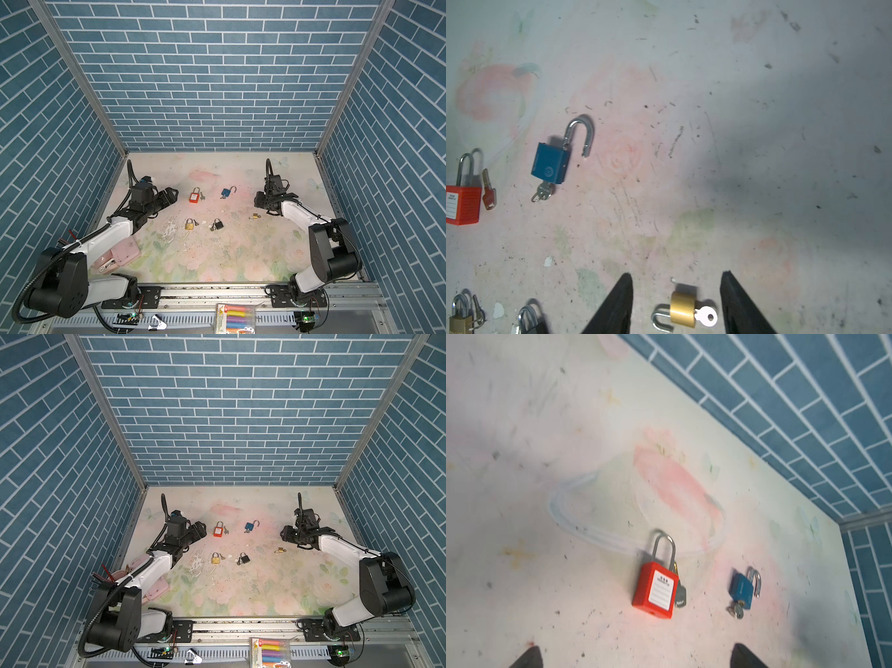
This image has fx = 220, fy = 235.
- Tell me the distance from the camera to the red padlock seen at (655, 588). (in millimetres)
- 216mm
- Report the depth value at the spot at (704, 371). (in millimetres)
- 434mm
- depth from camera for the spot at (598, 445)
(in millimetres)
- 257mm
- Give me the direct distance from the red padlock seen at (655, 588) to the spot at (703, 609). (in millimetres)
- 95mm
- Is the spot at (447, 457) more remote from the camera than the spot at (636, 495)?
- No
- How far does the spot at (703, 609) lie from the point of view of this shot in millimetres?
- 278mm
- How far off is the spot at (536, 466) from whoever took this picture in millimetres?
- 199mm
